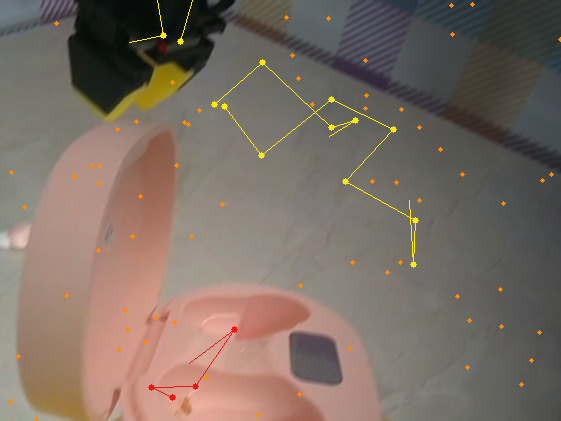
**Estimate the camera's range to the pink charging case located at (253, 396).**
~8.0 cm

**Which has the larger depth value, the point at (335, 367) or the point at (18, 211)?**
the point at (18, 211)

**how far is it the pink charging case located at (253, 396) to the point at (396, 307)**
~35.0 cm

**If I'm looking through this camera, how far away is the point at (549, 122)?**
~69.9 cm

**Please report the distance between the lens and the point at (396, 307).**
~41.3 cm

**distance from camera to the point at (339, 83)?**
~70.4 cm

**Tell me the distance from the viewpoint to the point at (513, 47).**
~68.3 cm

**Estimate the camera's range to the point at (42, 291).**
~5.8 cm

